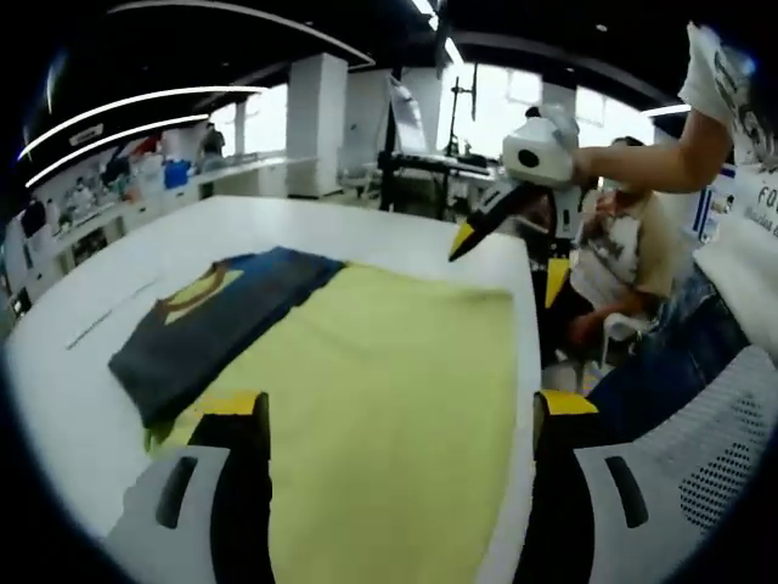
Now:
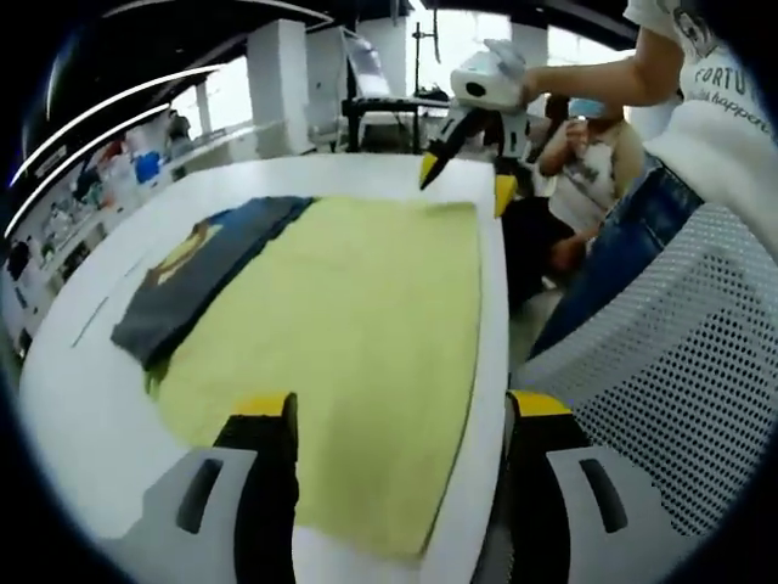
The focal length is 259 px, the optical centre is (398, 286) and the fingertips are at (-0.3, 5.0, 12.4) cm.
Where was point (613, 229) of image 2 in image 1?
[657, 349]
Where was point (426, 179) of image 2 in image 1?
[457, 251]
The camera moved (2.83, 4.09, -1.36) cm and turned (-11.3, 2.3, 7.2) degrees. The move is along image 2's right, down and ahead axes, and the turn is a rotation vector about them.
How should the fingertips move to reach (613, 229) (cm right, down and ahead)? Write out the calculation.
In image 1: (657, 349)
Lens distortion: too large to triangulate
Depth by eye ~ 13.8 cm
Right of the camera ~ 15.8 cm
Down from the camera ~ -4.2 cm
From the fingertips = (right, down, depth) - fingertips = (15.8, -4.2, 13.8) - (-0.3, 5.0, 12.4) = (16.1, -9.2, 1.4) cm
Is that point where the fingertips would close? no
